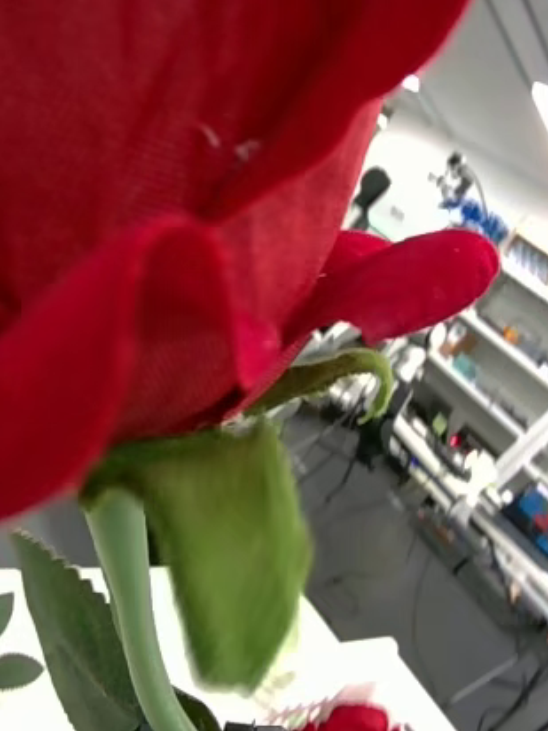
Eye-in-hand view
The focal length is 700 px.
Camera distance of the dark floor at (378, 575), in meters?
3.592 m.
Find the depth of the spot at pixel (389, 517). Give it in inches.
178.6 in.
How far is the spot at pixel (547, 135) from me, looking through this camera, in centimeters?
538.2 cm.
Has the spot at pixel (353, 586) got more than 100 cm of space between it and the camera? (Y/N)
Y.
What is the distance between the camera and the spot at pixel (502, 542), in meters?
2.854 m.
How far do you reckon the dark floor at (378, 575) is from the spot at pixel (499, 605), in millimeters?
1045 mm.
